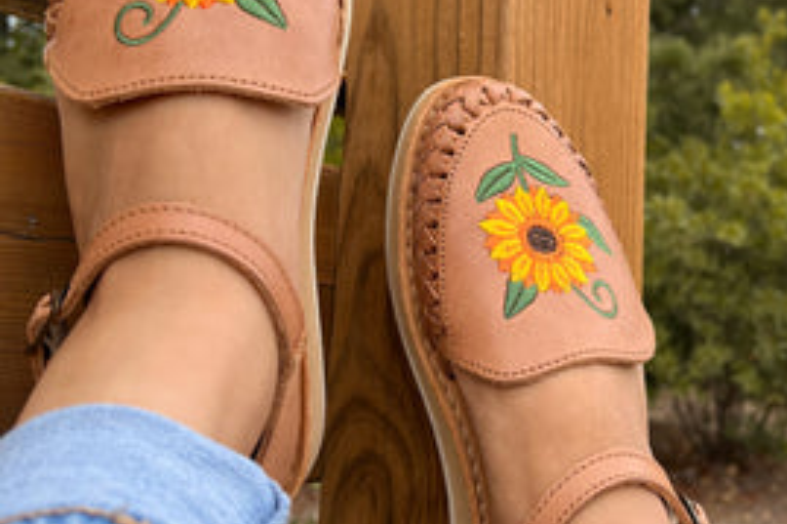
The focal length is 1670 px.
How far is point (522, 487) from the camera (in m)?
0.53
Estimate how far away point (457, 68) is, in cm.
56.4
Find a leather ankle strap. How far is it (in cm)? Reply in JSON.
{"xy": [174, 235], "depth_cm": 47.3}
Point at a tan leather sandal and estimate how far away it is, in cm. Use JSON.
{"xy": [206, 19], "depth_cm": 51.0}
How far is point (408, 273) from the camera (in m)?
0.56
